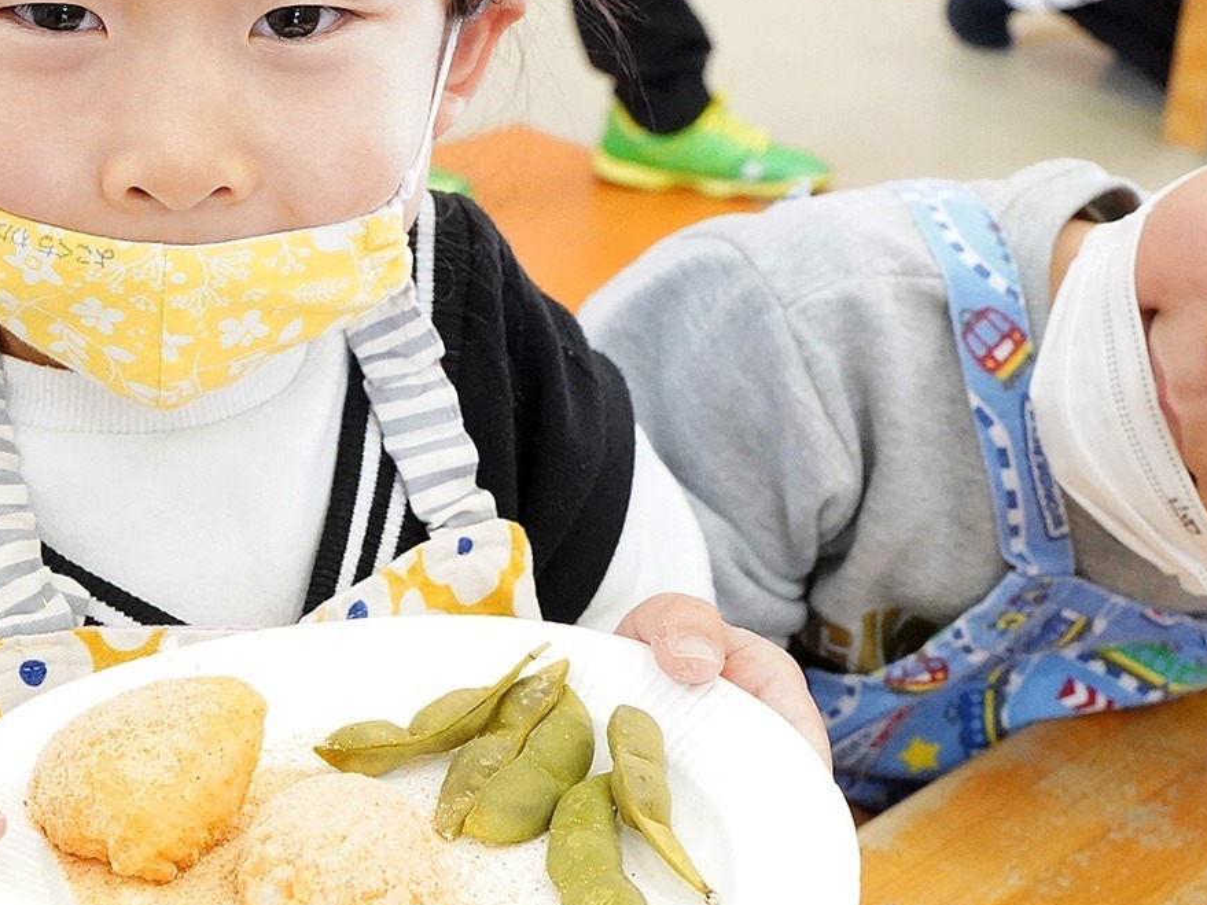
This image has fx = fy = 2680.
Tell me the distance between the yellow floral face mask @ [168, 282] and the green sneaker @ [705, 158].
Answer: 153.3 cm
